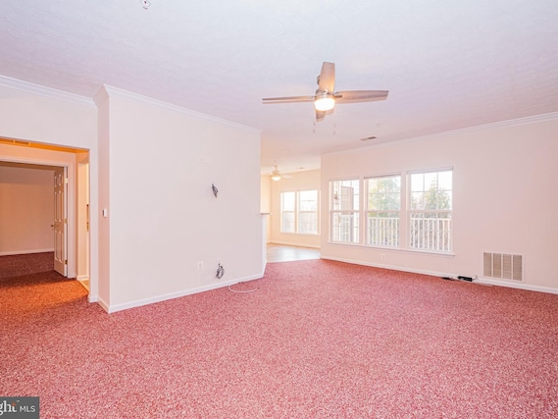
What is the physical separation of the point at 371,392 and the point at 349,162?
18.0ft

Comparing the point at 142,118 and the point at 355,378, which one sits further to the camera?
the point at 142,118

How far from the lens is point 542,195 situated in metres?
4.34

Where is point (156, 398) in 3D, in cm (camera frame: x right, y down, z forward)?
(-80, 123, 194)

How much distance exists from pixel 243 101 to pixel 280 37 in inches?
57.7

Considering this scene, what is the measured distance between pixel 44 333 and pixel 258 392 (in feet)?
7.69

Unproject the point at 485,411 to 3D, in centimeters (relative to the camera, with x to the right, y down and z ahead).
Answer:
(127, 124, 178)

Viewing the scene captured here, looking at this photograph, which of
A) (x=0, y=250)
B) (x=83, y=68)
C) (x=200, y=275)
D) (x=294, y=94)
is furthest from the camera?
(x=0, y=250)

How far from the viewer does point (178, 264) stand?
4.14 m

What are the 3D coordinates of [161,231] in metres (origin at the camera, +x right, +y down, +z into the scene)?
(-1.57, 0.29, 3.97)

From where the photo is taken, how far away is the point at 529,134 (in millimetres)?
4432

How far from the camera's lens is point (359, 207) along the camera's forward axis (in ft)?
22.2

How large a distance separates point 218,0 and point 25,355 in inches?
125

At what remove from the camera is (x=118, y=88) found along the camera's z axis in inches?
137

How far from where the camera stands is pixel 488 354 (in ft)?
8.09

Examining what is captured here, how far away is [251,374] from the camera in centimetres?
221

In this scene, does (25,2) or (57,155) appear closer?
(25,2)

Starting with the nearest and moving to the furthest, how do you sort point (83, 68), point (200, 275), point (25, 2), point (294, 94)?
point (25, 2), point (83, 68), point (294, 94), point (200, 275)

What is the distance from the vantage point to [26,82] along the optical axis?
332cm

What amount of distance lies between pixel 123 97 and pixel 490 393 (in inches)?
177

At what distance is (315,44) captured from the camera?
253cm

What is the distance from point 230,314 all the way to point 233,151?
2.56 m

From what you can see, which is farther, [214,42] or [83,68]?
[83,68]
